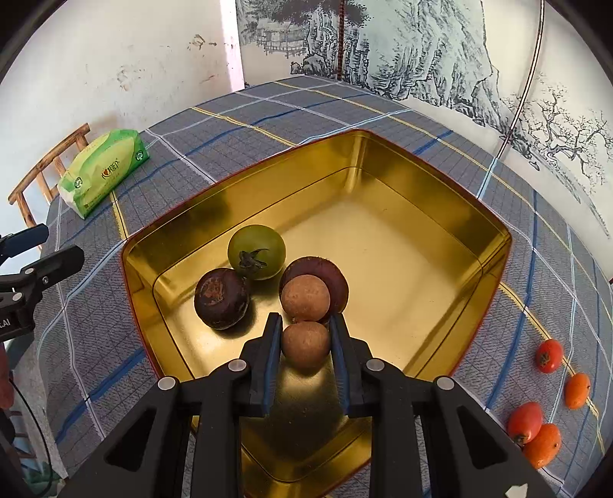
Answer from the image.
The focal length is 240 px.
Please say whether the green tomato located at (256, 249) is too wide for gripper fingers that open to 3 inches. Return a boolean.
false
For the dark fruit located at (222, 293) to reach the location of the green tomato located at (256, 249), what distances along the camera's left/right, up/down and forward/back are needed? No need to be exact.
1 inch right, 1 inch up, 0 inches forward
